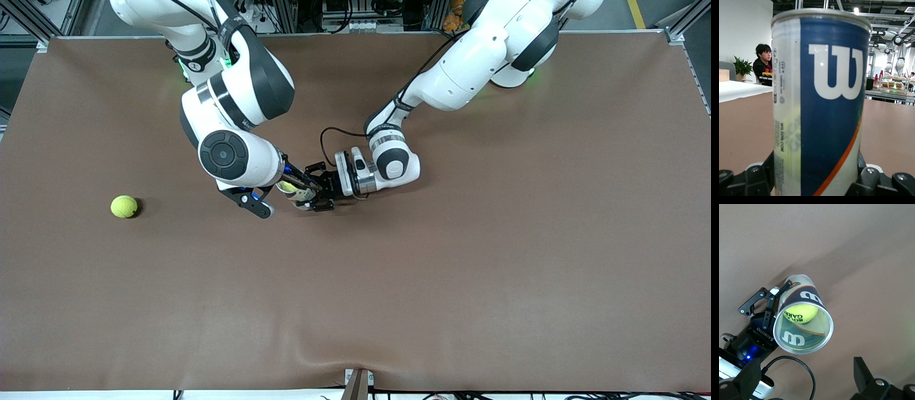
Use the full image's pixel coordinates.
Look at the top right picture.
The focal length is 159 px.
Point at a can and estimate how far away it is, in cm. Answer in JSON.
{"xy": [821, 106], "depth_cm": 8.3}
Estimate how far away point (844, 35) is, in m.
0.080
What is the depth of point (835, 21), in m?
0.078
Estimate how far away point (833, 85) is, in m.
0.082
